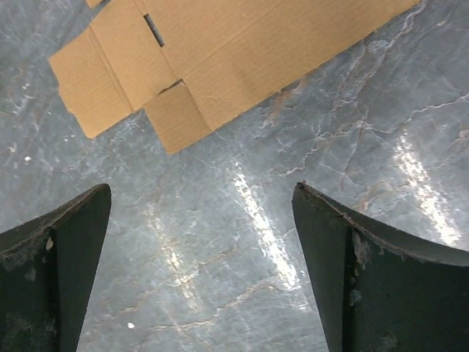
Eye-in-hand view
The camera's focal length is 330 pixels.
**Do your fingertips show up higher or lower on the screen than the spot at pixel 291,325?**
Higher.

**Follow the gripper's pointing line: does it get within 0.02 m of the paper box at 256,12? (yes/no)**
No.

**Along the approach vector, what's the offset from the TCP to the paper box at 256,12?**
0.133 m.

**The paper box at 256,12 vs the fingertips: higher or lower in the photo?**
Higher.

